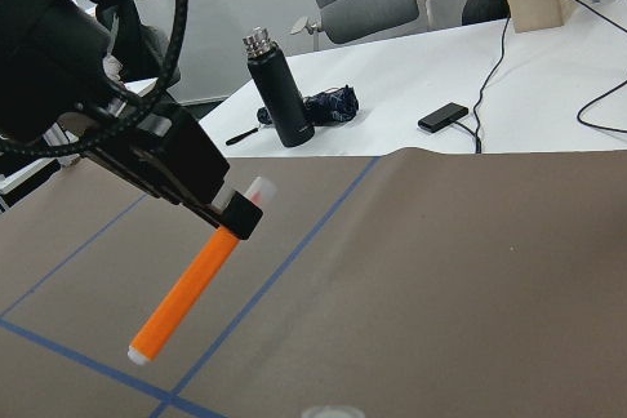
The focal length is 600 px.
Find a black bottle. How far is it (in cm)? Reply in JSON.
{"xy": [270, 70], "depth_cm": 108.7}
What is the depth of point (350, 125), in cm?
114.2
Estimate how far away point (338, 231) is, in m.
0.662
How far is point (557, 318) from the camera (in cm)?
44.5
